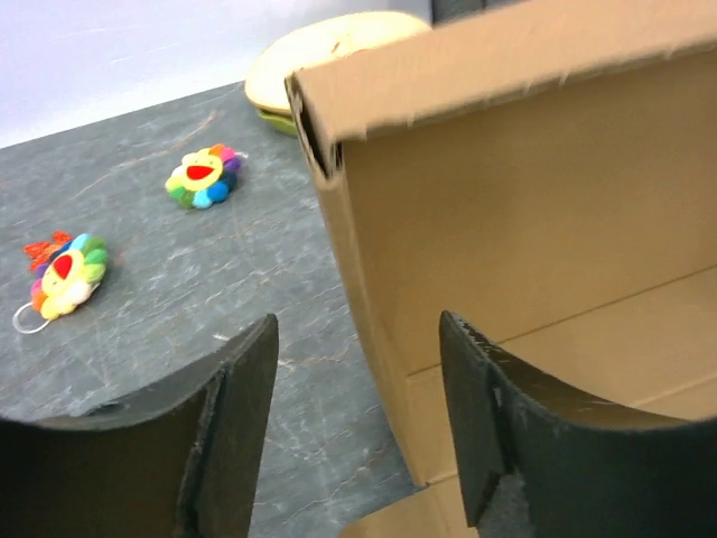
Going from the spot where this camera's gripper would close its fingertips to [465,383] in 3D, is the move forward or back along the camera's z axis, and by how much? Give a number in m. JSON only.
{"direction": "back", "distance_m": 0.033}

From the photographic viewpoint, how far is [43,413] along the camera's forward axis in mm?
284

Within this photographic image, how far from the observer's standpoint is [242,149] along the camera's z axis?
0.439 metres

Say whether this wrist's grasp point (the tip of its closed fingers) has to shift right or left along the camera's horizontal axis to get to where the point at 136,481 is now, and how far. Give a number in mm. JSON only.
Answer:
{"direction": "left", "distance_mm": 29}

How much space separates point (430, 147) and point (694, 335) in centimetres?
19.4

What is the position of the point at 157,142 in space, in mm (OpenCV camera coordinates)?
(-227, -140, 478)

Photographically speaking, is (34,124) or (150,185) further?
(34,124)

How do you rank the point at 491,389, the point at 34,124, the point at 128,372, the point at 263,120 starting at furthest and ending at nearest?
the point at 34,124 > the point at 263,120 > the point at 128,372 > the point at 491,389

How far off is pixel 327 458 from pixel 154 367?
0.139 metres

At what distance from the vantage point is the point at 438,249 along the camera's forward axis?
19.4 cm

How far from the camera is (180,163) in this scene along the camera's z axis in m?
0.445

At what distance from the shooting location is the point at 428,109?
0.099 meters

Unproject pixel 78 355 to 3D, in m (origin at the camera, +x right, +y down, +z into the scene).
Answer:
(-0.203, 0.060, 0.309)

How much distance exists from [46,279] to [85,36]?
0.318 metres

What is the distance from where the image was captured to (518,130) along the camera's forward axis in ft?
0.539

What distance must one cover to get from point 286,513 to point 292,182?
26.5cm

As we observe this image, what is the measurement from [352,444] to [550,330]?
131 millimetres

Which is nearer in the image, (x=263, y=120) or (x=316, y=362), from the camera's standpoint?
(x=316, y=362)

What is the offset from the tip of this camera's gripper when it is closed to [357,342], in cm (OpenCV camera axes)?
(-0.3, 2.6, 12.8)

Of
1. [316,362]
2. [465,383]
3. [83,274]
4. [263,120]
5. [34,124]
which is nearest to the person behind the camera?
[465,383]

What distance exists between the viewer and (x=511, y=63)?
106 millimetres

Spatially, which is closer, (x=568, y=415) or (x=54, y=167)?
(x=568, y=415)

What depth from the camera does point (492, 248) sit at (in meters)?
0.202

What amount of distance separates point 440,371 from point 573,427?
19.9cm

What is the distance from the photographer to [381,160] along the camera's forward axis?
15.8cm

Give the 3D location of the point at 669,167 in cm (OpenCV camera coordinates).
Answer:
(13.8, -4.7, 19.7)

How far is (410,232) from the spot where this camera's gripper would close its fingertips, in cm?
5.3
